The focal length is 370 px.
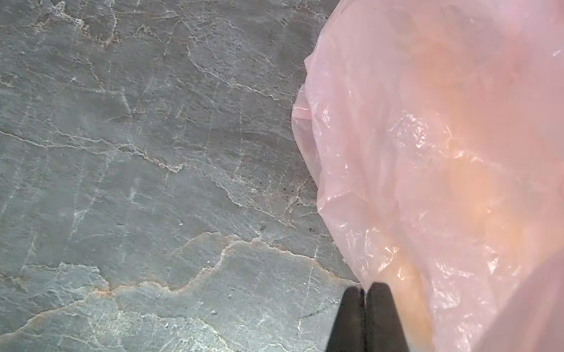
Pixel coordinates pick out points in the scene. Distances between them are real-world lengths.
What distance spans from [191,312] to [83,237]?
2.70 inches

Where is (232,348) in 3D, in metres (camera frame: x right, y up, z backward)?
(-0.023, -0.086, -0.235)

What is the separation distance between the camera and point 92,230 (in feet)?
0.773

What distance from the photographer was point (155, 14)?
23.9 cm

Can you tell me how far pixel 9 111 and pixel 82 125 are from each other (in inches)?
1.42

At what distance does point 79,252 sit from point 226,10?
0.491 feet

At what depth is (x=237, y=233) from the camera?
23.6 cm

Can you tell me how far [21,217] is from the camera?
236 millimetres

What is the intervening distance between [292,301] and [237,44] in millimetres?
150

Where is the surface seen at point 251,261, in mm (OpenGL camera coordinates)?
(-14, -44, -236)

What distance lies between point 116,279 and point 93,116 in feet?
0.277

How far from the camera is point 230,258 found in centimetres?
23.6

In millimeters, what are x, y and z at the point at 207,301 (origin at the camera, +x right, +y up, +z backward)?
(-37, -62, -235)

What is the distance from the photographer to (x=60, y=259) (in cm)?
23.5

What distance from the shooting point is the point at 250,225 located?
23.6 centimetres

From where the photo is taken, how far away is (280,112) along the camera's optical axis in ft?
0.781

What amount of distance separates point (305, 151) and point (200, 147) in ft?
0.202

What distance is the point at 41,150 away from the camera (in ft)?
0.776
